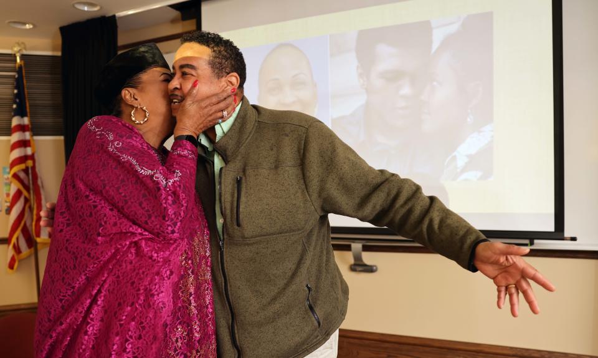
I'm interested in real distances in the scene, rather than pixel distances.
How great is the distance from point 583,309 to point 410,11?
1929 millimetres

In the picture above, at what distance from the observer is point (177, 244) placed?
3.63ft

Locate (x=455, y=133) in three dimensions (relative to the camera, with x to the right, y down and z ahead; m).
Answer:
(0.91, -0.26, 2.44)

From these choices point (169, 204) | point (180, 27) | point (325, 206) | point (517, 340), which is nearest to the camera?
point (169, 204)

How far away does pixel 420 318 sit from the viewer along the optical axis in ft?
8.53

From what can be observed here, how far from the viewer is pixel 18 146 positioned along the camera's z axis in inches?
146

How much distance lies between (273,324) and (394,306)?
171 centimetres

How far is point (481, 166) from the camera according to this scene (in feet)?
7.80

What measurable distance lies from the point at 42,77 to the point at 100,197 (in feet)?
11.7

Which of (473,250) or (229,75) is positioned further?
(229,75)

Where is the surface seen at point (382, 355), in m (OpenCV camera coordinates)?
(0.55, 1.15, 2.73)

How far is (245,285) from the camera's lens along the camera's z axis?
1.17 metres

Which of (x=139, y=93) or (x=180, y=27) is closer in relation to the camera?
(x=139, y=93)

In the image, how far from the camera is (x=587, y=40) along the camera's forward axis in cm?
219

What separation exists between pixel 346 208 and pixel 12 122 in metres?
3.74

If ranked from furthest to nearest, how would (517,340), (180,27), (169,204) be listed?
(180,27) > (517,340) > (169,204)

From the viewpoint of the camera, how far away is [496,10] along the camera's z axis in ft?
7.62

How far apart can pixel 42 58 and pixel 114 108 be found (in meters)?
3.26

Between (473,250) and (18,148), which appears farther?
(18,148)

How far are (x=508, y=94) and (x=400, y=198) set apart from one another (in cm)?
153

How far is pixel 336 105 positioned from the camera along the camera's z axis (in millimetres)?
2756

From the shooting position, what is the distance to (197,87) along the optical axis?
4.05ft

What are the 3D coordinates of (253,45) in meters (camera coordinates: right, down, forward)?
(-0.32, -0.96, 3.00)
